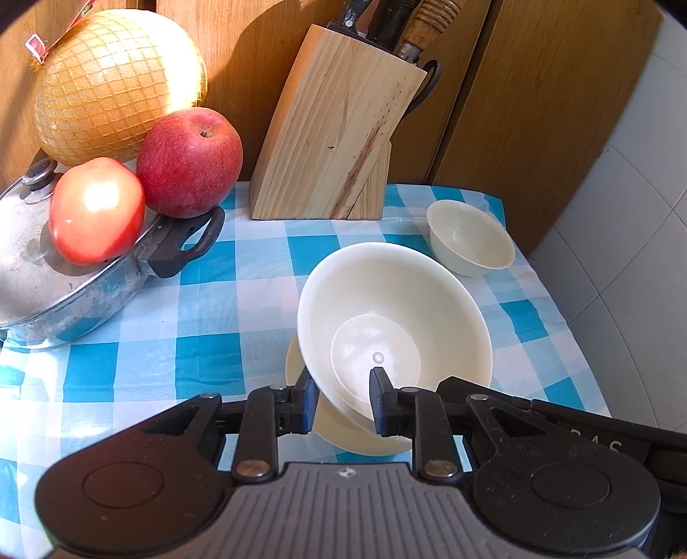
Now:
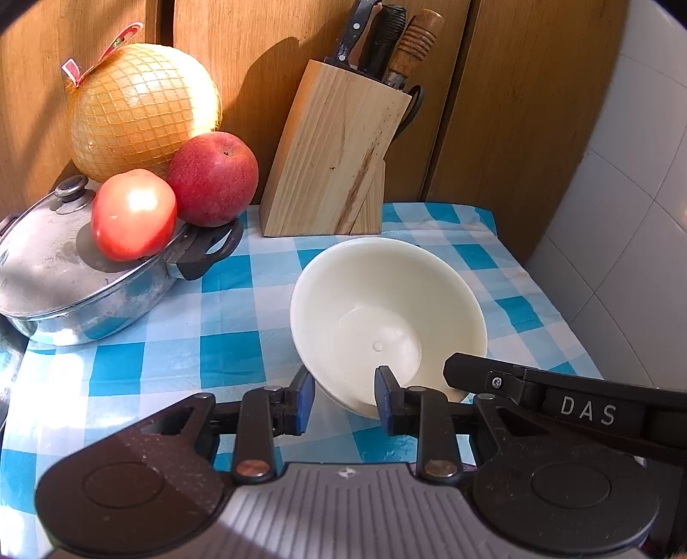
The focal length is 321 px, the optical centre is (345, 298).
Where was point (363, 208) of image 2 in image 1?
[364, 192]
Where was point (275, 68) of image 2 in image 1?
[272, 33]
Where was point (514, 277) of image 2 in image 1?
[521, 277]
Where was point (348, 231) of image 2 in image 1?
[345, 215]
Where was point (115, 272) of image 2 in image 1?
[79, 275]
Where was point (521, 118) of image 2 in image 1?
[542, 106]
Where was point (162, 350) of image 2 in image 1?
[136, 353]
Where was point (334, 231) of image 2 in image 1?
[329, 216]
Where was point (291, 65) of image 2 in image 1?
[290, 29]
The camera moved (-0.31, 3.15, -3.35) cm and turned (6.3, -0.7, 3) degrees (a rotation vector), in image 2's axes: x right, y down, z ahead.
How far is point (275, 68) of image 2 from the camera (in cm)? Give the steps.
Same point in image 1: (272, 33)
Lens distortion: too large to triangulate
Depth by eye ≈ 29.6 cm
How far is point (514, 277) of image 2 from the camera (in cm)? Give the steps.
Same point in image 1: (521, 277)
Lens distortion: too large to triangulate
Depth by eye ≈ 41.0 cm
